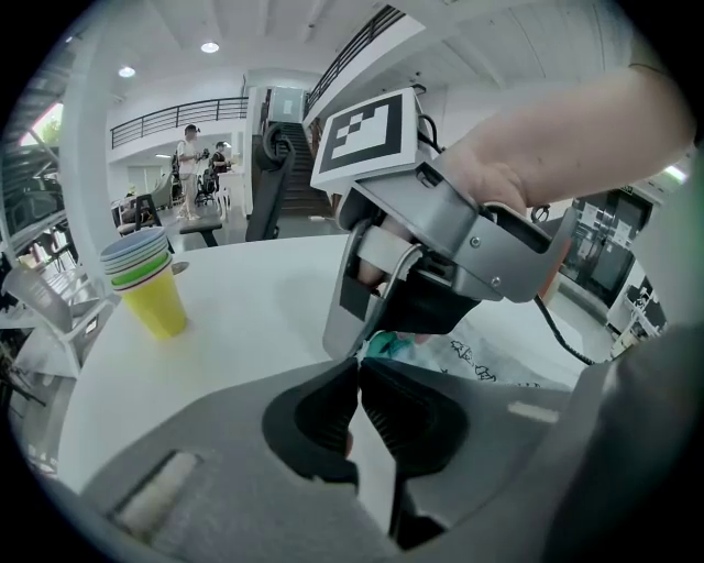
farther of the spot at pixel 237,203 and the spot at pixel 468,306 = the spot at pixel 237,203
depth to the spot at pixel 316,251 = 361 mm
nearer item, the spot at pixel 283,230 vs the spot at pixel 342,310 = the spot at pixel 342,310
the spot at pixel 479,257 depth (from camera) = 96 mm
